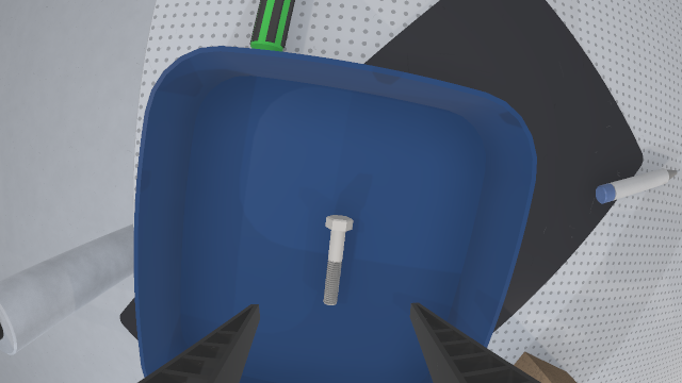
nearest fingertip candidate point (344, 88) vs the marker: point (344, 88)
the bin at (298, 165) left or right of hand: left
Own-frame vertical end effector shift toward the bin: up
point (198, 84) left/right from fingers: left by 3.4 in
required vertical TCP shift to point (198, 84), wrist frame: up by 4.5 in
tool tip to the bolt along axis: 3.2 in
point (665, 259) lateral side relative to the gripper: right
